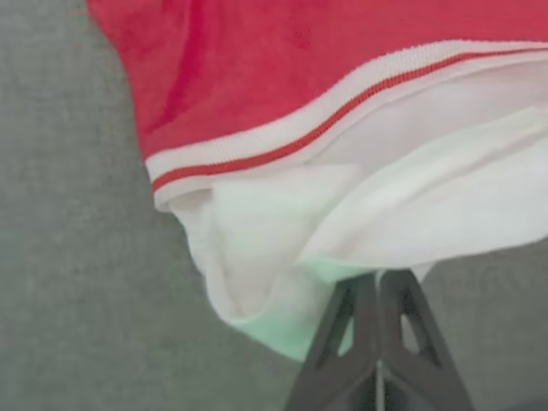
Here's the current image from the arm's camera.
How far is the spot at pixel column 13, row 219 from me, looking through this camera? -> 7.3 inches
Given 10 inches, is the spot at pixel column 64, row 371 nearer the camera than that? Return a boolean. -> true
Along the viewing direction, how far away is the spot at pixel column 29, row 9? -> 7.6 inches
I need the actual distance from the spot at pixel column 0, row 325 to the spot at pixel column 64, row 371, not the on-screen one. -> 0.9 inches
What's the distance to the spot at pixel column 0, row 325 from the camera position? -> 7.2 inches
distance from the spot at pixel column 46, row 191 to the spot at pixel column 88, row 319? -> 1.6 inches
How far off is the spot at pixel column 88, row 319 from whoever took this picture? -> 7.2 inches
